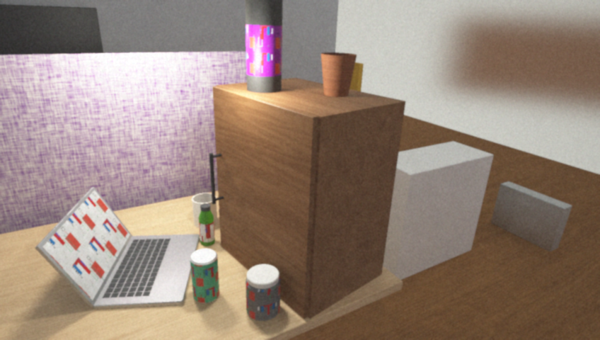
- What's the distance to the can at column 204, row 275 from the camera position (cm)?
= 91.0
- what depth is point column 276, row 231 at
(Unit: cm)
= 91.0
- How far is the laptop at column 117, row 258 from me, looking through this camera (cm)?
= 107.6
